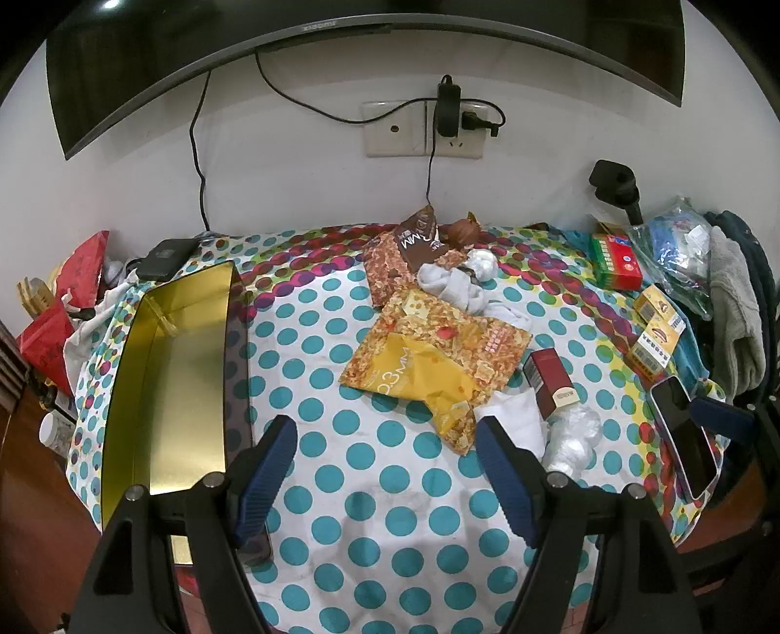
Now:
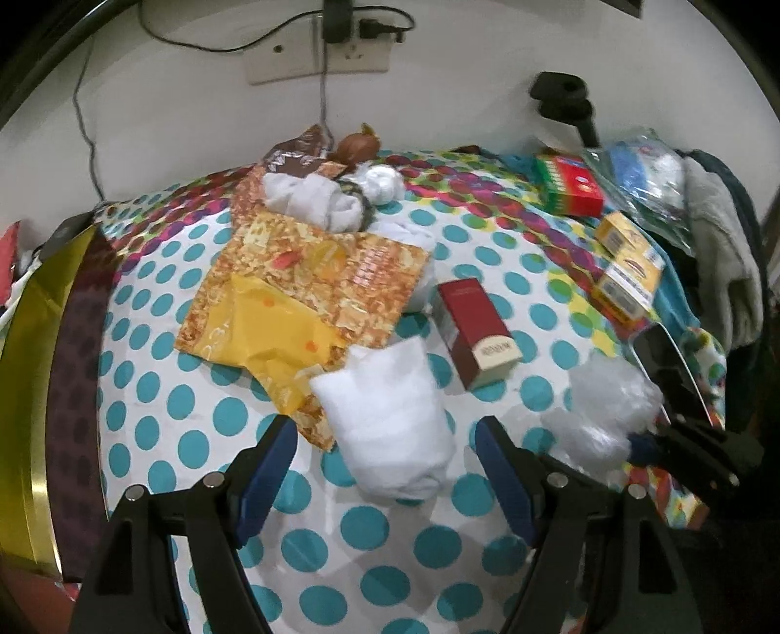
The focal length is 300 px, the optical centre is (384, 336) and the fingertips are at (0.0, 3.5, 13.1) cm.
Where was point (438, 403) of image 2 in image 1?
[541, 424]
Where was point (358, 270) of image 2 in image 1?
[488, 342]
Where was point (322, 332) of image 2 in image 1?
[466, 381]
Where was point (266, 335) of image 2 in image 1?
[437, 382]
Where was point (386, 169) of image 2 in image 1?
[487, 253]
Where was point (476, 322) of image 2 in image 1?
[554, 378]
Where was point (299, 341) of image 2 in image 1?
[454, 386]
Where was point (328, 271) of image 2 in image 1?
[471, 342]
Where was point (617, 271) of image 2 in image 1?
[645, 339]
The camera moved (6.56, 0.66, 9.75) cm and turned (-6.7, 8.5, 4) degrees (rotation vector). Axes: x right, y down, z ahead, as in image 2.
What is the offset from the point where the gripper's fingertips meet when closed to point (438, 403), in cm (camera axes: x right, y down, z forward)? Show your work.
Same point in image 1: (541, 424)
Lens distortion: too large to triangulate
Depth ≈ 11.4 cm
Right of the camera = (x - centre x) × depth / focal length = (438 - 384) × 11.4 / 300 = 2.1 cm
Down from the camera = (y - centre y) × depth / focal length = (403 - 336) × 11.4 / 300 = 2.5 cm
From the fingertips = (right, down, depth) - fingertips = (2.1, 2.5, 11.4) - (0.0, 3.5, 13.1) = (2.1, -1.0, -1.7) cm
Would closing now pinch that exact spot? maybe
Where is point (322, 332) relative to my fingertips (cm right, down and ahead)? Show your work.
Same point in image 1: (466, 381)
Lens distortion: small
Corrected for the turn = (466, 381) rotated by (6.7, -8.5, -4) degrees = (421, 341)
Disparity in x = 421 - 322 = 99 px
Pixels from centre = 421 - 384 = 37 px
Depth = (focal length × move right - pixels from centre × move ahead) / disparity = (300 × 6.56 - 37 × 9.75) / 99 = (1968 - 360.75) / 99 = 1607.25 / 99 = 16.2 cm
Right of the camera = (x - centre x) × depth / focal length = (322 - 384) × 16.2 / 300 = -3.3 cm
Down from the camera = (y - centre y) × depth / focal length = (332 - 336) × 16.2 / 300 = -0.2 cm
From the fingertips = (right, down, depth) - fingertips = (-3.3, -0.2, 16.2) - (0.0, 3.5, 13.1) = (-3.3, -3.7, 3.1) cm
Would closing now pinch that exact spot? no
